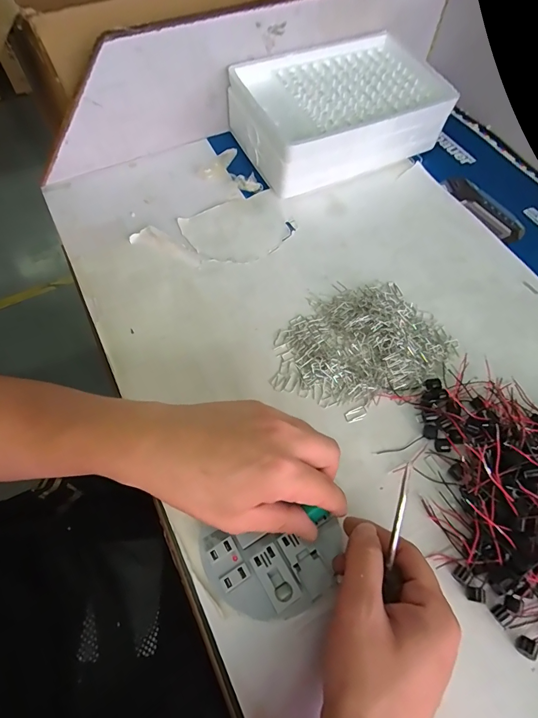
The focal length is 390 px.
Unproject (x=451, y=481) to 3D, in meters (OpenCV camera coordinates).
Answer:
(0.151, 0.101, 0.319)

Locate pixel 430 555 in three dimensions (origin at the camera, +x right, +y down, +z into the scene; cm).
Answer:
(12.3, 14.9, 29.5)

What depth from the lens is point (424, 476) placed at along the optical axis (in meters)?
0.32

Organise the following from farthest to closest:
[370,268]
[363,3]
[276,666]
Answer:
1. [363,3]
2. [370,268]
3. [276,666]

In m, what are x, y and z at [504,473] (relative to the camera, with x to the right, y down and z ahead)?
(0.183, 0.089, 0.300)

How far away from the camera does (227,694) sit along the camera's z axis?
0.26 m

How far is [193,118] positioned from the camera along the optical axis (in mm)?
495

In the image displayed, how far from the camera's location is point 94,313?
0.39 m

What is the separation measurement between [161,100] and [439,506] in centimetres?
52.2

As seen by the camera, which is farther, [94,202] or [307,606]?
[94,202]

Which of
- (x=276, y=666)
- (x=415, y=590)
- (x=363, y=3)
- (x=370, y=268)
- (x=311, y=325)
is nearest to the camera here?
(x=415, y=590)

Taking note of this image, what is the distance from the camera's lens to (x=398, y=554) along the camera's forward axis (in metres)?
0.25

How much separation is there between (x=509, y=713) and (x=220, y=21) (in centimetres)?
65.9

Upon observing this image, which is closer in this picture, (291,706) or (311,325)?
(291,706)

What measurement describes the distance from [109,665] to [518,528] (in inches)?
14.04

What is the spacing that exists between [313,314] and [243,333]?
2.96 inches

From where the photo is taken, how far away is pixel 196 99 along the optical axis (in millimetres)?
479

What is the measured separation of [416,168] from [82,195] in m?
0.42

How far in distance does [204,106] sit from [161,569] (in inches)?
21.47

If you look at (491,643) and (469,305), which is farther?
(469,305)

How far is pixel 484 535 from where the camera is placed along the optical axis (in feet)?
0.93

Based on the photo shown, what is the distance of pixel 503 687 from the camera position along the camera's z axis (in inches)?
10.12

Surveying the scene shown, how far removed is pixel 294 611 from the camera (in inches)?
10.88
